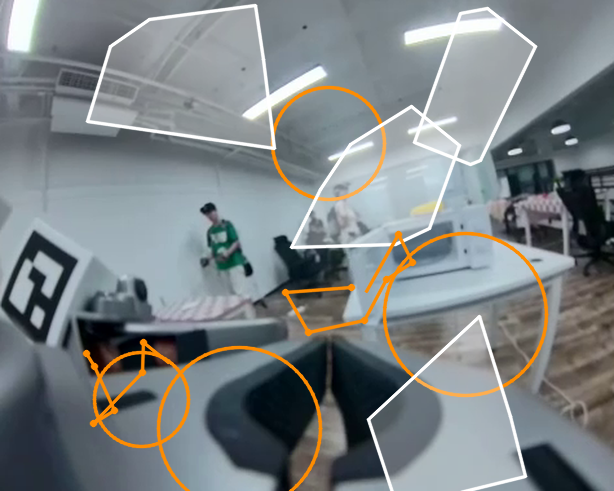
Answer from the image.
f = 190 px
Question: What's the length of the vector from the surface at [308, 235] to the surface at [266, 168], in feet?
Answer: Around 6.8 feet.

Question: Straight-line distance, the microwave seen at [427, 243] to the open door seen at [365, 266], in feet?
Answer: Around 2.1 feet.

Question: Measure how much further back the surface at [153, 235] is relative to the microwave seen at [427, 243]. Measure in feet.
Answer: Around 4.7 feet.

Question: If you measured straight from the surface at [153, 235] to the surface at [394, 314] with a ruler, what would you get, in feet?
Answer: Around 9.8 feet.

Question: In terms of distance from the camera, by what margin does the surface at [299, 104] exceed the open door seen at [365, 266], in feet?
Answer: Around 10.1 feet.

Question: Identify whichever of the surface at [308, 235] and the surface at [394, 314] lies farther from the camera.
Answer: The surface at [308, 235].

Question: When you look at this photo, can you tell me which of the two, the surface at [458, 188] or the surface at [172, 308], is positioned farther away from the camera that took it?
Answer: The surface at [458, 188].

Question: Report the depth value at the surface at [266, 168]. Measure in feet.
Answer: Around 15.3 feet.

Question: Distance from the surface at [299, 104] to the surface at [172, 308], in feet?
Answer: Around 13.8 feet.

